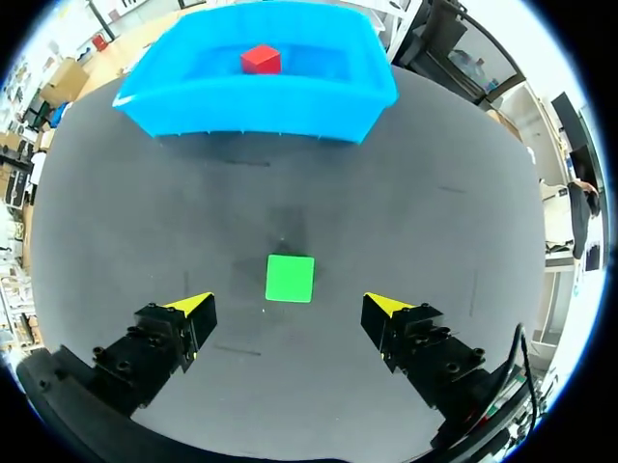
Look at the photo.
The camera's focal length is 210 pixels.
### Is the green cube at [289, 279] or is the spot at [186, 198] the farther one from the camera?
spot at [186, 198]

### What depth does the camera see the box at [254, 95] at, in centimetres?
11.5

### Which is more close to camera, the spot at [402, 153] or the spot at [329, 319]?
spot at [329, 319]

### Estimate the distance from the camera to the spot at [129, 149]. Report lengths in centimetres.
15.8

### Tell me how far it is between the spot at [218, 273] and the green cube at [289, 279]. Report lengths in centimetres.
6.2

### What's the length of the vector from the spot at [402, 153] to the box at [254, 95], in centimetres?
14.0

### What's the z-distance of the spot at [206, 274] from the camera, in centimetres?
14.7

### What's the distance between the spot at [167, 132] and the spot at [186, 198], in centimetres?
7.6

